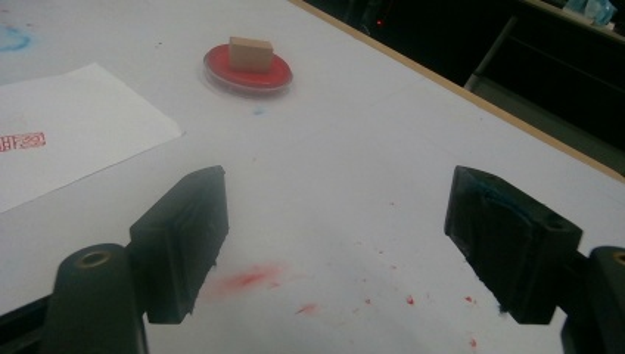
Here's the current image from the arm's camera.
is the small tan wooden block @ <251, 50> over 0.52 inches wide
=> yes
What depth does the camera see the small tan wooden block @ <251, 50> at? Tell me briefly.
=> The small tan wooden block @ <251, 50> has a depth from the camera of 10.6 inches.
Tell me the actual length of the small tan wooden block @ <251, 50>. Tell me briefly.
=> From one end to the other, the small tan wooden block @ <251, 50> is roughly 1.4 inches.
